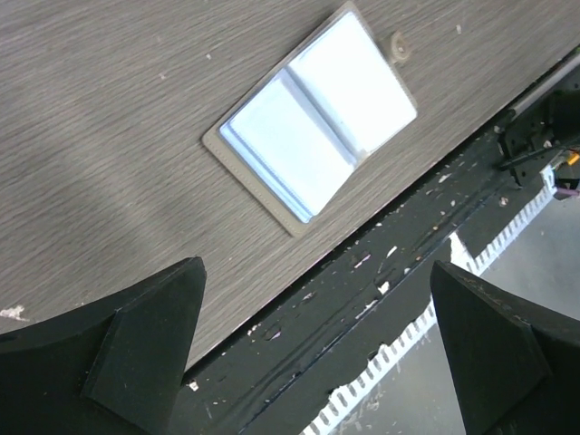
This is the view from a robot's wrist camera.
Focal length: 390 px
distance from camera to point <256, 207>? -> Its depth is about 29.5 cm.
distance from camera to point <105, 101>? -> Its depth is about 24.7 cm.
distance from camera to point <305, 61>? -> Its depth is about 28.4 cm.
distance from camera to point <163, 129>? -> Its depth is about 26.2 cm.
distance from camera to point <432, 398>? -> Its depth is about 38.8 cm.
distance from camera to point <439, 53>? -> Its depth is about 35.9 cm.
